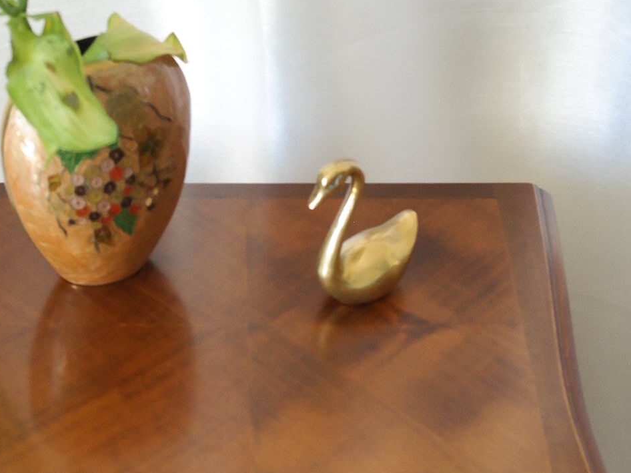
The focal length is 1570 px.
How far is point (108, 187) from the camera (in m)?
0.968
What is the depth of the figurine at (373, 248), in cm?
101.0
